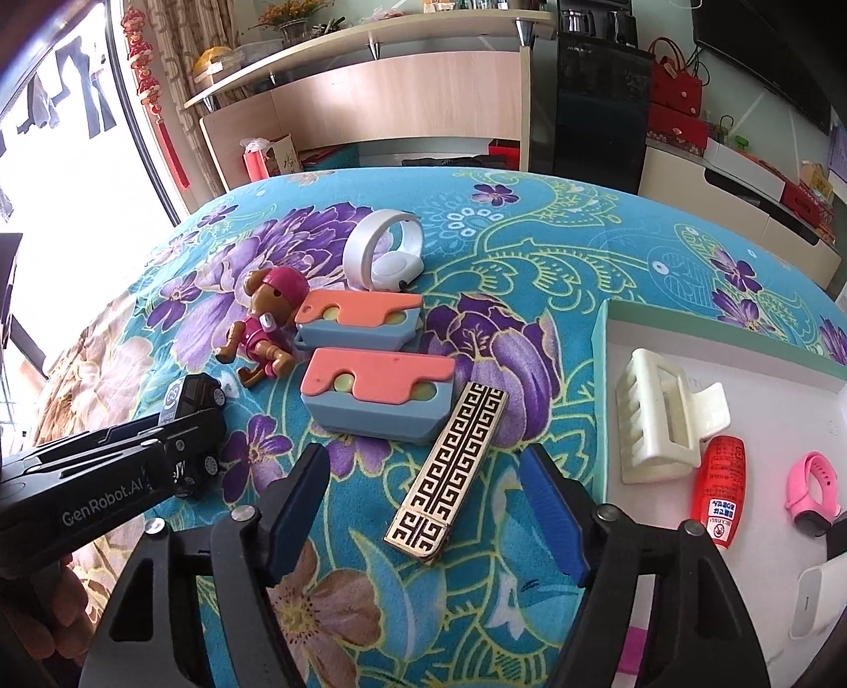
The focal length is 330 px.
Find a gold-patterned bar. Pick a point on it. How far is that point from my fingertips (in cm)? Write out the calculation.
Where the fingertips would meet: pixel (424, 453), depth ≈ 12.9 cm
Gold-patterned bar: pixel (419, 531), depth ≈ 10.6 cm
Forward = object depth - fingertip depth = 10.6 - 12.9 = -2.3 cm
Right of the fingertips ≈ -0.2 cm
Down from the fingertips ≈ 2.4 cm
Straight-line distance = √(forward² + right² + down²) = √((-2.3)² + (-0.2)² + 2.4²) = 3.3 cm
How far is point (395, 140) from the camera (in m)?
1.353
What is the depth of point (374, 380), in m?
0.143
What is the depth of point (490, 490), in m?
0.127
